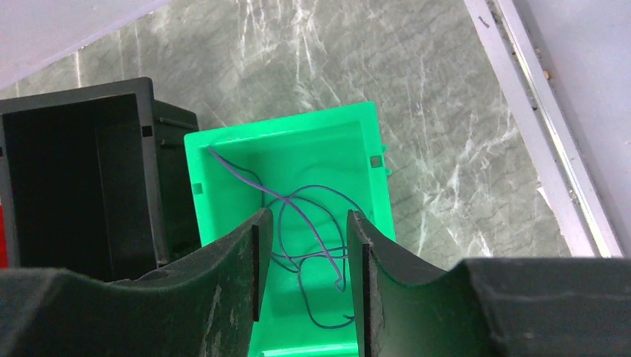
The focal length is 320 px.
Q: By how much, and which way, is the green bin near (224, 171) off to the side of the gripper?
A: 6.2 cm to the left
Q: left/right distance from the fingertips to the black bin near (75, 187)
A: 19.9 cm to the left
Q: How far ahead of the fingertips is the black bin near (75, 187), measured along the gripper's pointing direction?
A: Approximately 8.2 cm
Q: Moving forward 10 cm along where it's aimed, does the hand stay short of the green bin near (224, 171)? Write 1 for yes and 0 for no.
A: 0
